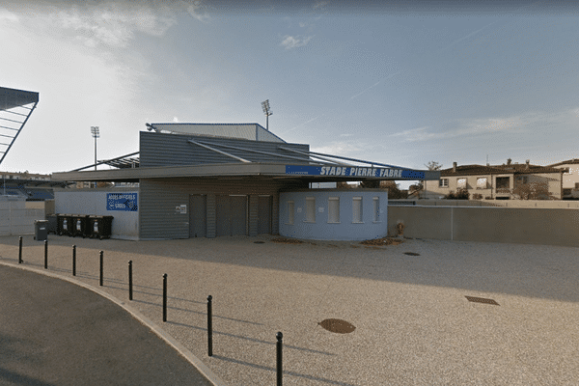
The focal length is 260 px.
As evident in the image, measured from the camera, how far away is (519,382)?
3713 mm

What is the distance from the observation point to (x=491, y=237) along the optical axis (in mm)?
15539

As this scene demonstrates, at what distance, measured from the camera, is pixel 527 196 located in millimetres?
41094

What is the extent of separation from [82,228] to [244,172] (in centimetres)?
1162

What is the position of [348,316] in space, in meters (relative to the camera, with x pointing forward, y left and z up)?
(5.74, -1.31, -2.71)

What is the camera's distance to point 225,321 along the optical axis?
5.39 meters

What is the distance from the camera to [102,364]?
4070mm

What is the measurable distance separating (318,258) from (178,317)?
6.79 metres

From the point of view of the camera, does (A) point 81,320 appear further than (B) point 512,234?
No

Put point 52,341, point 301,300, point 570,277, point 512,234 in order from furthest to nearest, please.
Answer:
point 512,234 > point 570,277 > point 301,300 > point 52,341

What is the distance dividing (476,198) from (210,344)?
53.8m

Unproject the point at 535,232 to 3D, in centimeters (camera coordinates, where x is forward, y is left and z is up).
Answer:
(1476, -1389, -221)

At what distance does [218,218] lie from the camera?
55.2 feet

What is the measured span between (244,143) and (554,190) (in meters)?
55.9

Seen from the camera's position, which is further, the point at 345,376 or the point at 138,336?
the point at 138,336

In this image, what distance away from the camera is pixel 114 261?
10.0 m

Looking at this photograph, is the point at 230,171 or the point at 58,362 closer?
the point at 58,362

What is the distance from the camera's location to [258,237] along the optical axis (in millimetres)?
16609

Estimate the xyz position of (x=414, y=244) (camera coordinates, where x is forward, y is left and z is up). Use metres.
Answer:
(14.66, -7.02, -2.90)

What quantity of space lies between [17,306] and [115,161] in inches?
640

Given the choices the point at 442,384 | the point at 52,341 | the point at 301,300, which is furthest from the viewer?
the point at 301,300

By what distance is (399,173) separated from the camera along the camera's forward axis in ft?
47.8

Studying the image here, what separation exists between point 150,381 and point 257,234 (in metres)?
14.0
